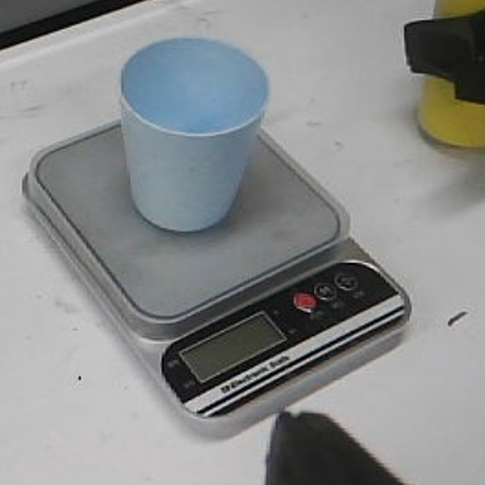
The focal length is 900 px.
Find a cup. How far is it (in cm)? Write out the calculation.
Pixel: (193, 90)
Edges: (195, 37), (195, 230)
Size in the image = 230 − 37 = 193 px
Real size ≈ 10.1 cm
Distance from the camera = focal length × real size ÷ size in the image = 900 × 10.1 ÷ 193 = 47.1 cm
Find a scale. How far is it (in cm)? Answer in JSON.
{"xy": [247, 311], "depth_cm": 47.6}
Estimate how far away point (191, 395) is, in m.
0.443
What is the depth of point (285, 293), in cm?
48.5
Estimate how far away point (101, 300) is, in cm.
48.5
